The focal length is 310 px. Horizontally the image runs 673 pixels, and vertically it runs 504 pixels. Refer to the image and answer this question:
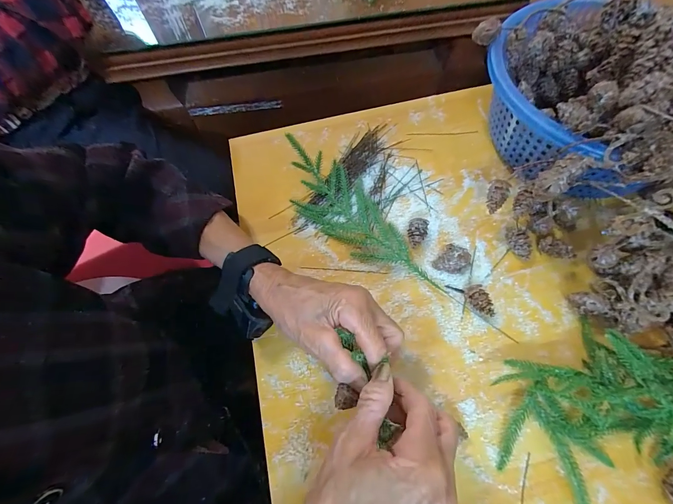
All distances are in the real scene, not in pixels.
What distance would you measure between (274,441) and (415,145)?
0.396 metres

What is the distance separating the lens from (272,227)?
39.3 cm

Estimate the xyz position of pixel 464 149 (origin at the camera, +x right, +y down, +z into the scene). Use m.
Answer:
(0.177, -0.142, 0.429)

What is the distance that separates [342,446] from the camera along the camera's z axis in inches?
7.38

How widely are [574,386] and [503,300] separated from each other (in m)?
0.095

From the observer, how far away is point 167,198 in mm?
298

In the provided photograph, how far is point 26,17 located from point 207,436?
0.587m

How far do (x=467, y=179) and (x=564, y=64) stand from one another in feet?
0.571

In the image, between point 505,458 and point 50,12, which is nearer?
point 505,458

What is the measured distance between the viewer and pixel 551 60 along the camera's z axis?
1.255ft

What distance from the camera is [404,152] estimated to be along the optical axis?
1.418ft

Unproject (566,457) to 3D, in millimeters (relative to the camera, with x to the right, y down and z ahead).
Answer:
(198, 177, 267)

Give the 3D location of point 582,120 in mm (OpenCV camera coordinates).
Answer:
(222, -119, 281)

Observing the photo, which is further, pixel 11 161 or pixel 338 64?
pixel 338 64

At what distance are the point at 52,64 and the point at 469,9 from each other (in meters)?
0.668

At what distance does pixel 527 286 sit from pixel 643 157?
0.497 ft

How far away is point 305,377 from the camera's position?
31.3 cm

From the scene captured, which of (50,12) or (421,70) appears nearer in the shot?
(50,12)

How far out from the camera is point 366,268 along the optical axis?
0.360 meters

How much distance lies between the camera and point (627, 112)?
0.858 feet

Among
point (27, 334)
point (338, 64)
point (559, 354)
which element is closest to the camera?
point (27, 334)

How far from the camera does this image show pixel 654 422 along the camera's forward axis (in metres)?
0.279

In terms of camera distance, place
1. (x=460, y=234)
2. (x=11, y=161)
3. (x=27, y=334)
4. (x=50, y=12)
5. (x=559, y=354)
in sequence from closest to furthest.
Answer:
(x=27, y=334) → (x=11, y=161) → (x=559, y=354) → (x=460, y=234) → (x=50, y=12)
